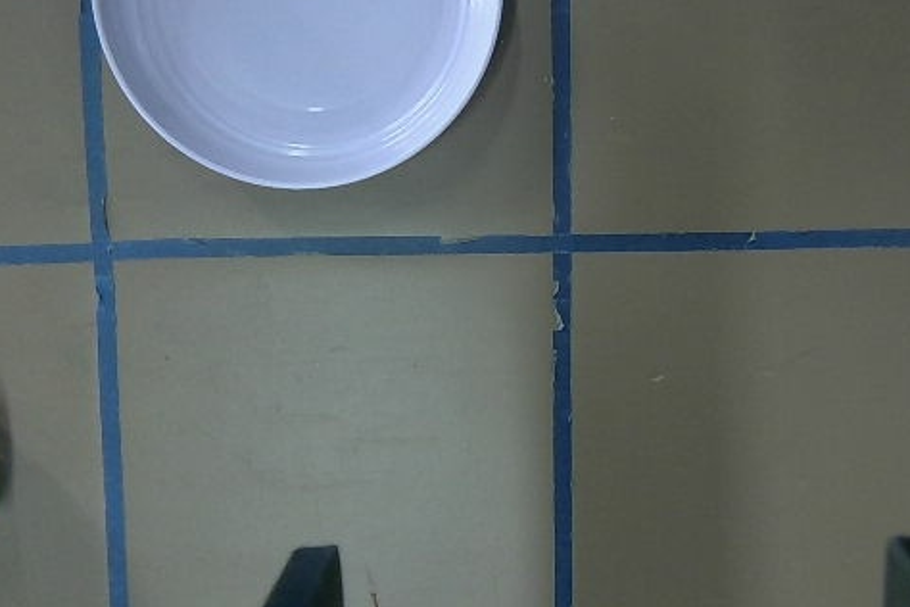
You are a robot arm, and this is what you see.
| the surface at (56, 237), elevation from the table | 0.0 cm. |
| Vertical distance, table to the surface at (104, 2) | 1.7 cm. |
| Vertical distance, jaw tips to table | 32.1 cm. |
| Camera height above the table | 47.5 cm. |
